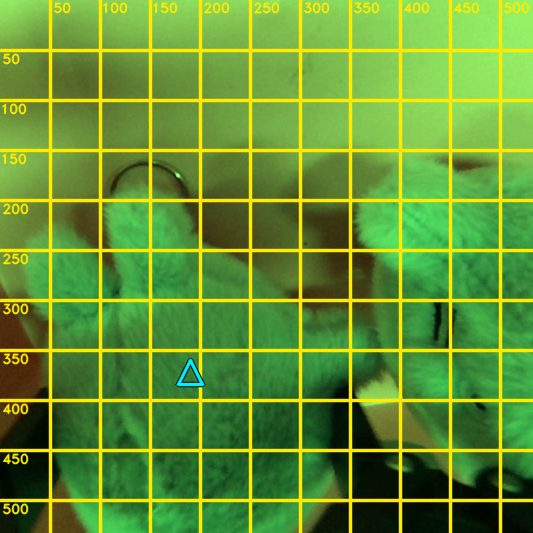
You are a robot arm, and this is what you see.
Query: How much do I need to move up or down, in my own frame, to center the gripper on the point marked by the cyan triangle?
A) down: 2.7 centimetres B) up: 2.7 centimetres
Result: B)
